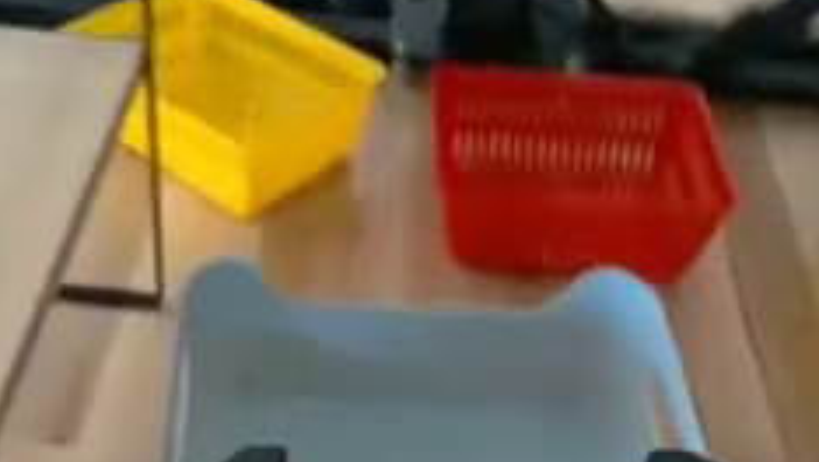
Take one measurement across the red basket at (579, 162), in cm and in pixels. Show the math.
Physical size ≈ 16.1 cm
Opposite edges: (439, 166), (733, 185)
Size in the image = √((733 - 439)² + (185 - 166)²) = 295 px
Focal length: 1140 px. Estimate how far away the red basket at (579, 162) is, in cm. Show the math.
Depth = focal length × physical size / size in the image = 1140 × 16.1 / 295 = 62.2 cm
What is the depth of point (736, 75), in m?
0.74
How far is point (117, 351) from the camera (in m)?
0.53
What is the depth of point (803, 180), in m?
0.68
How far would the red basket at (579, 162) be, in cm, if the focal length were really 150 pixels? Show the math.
Depth = focal length × physical size / size in the image = 150 × 16.1 / 295 = 8.2 cm
